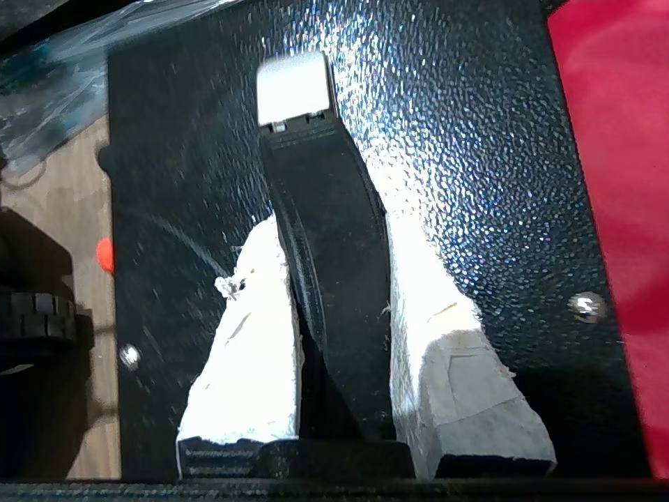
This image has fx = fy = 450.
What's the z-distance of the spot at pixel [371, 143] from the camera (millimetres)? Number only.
146
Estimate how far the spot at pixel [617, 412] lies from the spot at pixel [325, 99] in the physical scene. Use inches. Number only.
4.7
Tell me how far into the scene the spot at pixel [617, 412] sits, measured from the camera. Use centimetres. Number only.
12.1
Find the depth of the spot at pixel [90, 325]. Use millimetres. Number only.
540
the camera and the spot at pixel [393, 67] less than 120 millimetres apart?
no
